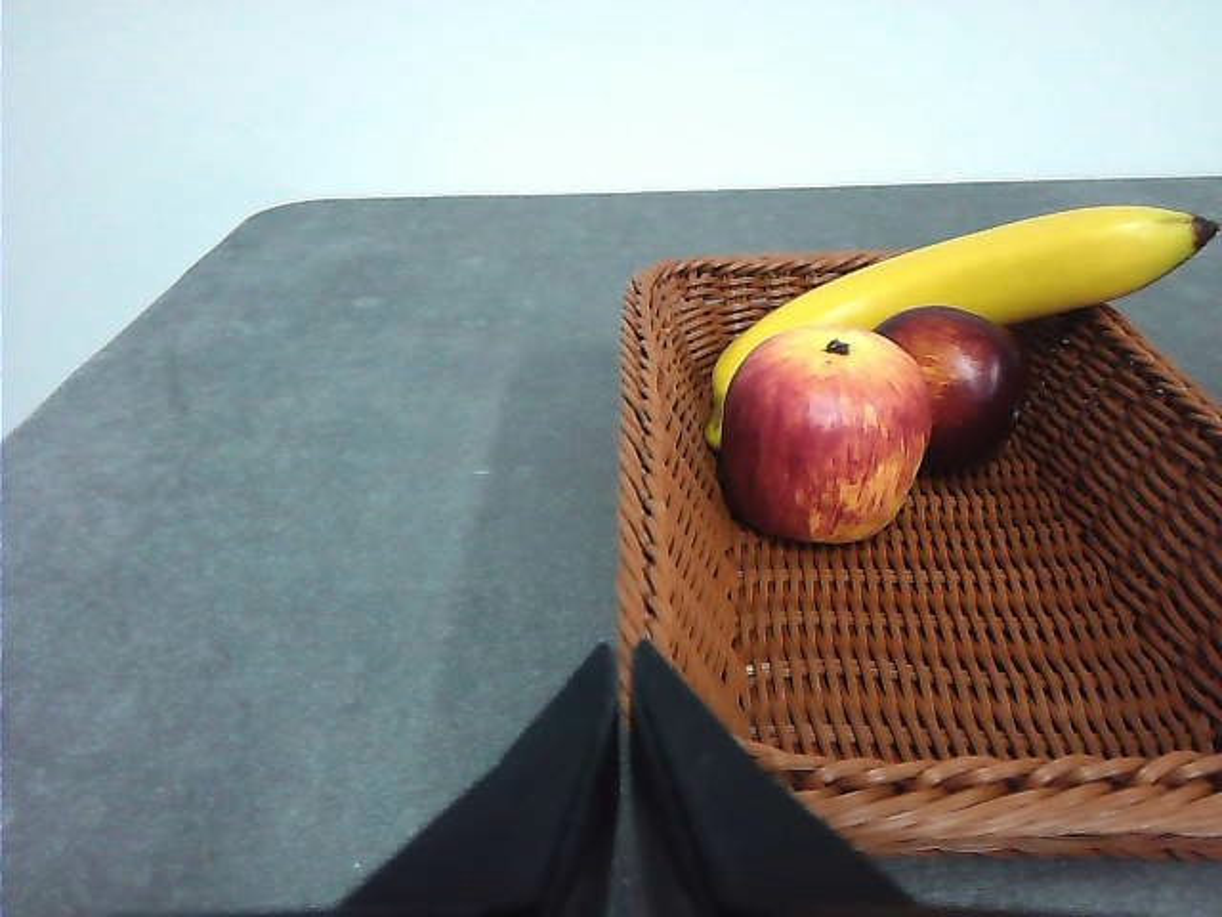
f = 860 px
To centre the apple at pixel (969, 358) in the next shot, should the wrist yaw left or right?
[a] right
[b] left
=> [a]
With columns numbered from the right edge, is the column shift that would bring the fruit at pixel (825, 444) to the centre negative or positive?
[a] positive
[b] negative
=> [a]
